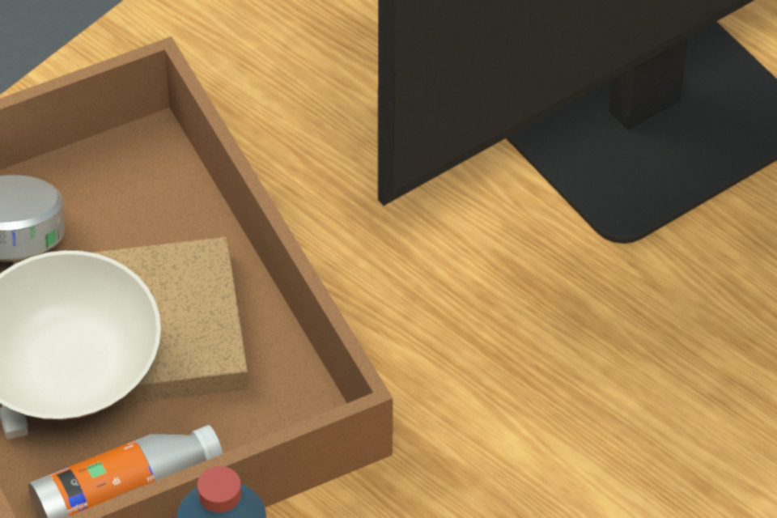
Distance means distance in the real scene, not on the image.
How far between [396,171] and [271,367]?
186 mm

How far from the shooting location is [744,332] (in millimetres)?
2368

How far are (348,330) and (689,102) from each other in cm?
40.2

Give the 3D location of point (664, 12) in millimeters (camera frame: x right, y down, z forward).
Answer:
(216, -193, 2370)

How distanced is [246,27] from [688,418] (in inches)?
20.93

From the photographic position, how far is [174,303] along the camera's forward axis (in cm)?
234.7

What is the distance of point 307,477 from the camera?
2.262 metres

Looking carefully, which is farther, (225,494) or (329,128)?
(329,128)

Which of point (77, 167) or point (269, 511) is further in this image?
point (77, 167)

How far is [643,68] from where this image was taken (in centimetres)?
242.8

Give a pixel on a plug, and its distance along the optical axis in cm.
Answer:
[13,422], 229.6 cm

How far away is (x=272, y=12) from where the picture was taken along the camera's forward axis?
8.439 ft

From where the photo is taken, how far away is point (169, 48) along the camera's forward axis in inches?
96.32

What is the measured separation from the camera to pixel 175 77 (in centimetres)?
244.7

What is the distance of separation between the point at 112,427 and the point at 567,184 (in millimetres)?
425

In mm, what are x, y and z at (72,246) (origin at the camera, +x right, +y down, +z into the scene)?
(-252, -10, 2413)

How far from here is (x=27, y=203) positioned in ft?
7.794

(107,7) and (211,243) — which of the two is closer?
(211,243)
